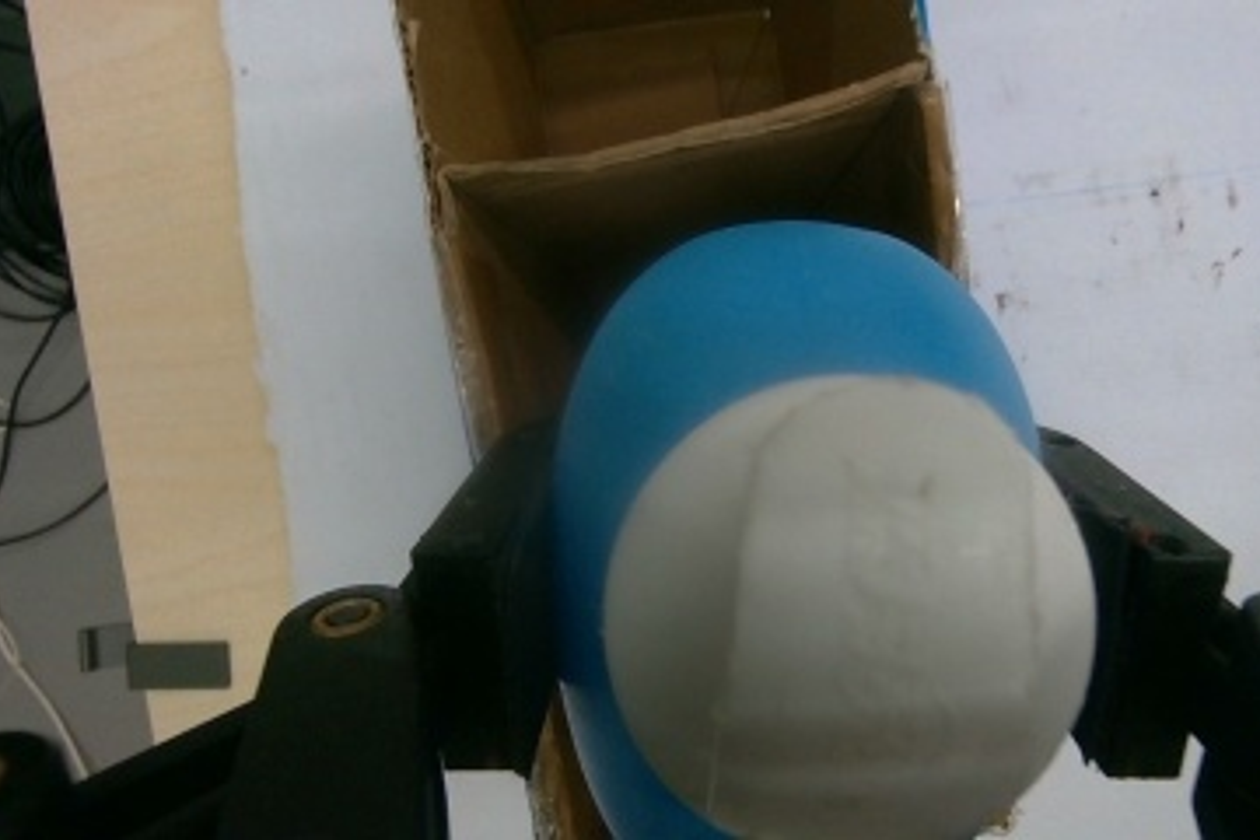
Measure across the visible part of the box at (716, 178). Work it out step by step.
True size: about 9.9 cm
Edges: (435, 225), (946, 141)
Size in pixels = sqrt((946 - 435)^2 + (225 - 141)^2) = 518 px
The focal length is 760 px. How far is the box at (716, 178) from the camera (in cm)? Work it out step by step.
Distance from the camera = focal length * true size / size in pixels = 760 * 9.9 / 518 = 14.5 cm
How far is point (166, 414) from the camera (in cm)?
32.9
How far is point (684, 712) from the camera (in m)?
0.061
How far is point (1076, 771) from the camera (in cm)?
32.0
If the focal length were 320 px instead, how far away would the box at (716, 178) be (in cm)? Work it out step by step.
Distance from the camera = focal length * true size / size in pixels = 320 * 9.9 / 518 = 6.1 cm
